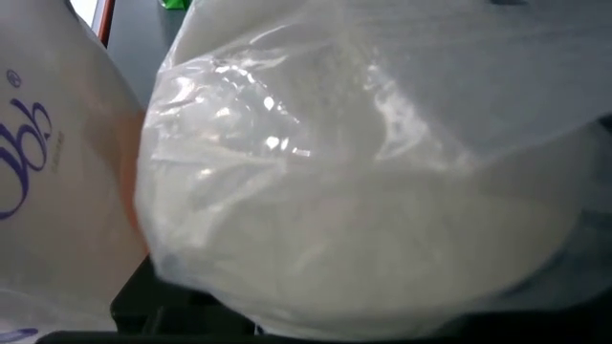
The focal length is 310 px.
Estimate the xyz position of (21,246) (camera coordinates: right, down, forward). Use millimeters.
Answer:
(-112, 29, 122)

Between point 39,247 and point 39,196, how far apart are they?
2.1cm

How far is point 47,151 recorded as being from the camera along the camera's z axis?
5.43 inches

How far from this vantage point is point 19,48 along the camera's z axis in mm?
137

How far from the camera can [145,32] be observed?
355 millimetres

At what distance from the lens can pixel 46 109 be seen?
0.468 feet

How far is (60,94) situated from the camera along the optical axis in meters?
0.154

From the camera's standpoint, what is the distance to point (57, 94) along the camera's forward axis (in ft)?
0.499

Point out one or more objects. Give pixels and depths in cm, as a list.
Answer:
- larger pack (38,142): 13.4 cm

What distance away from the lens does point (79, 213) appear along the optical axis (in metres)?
0.153

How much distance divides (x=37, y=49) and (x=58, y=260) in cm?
10.0

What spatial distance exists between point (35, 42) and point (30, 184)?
0.234 feet

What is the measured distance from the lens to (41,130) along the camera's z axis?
0.137 metres

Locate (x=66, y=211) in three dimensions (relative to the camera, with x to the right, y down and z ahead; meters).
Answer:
(-0.111, 0.018, 0.144)
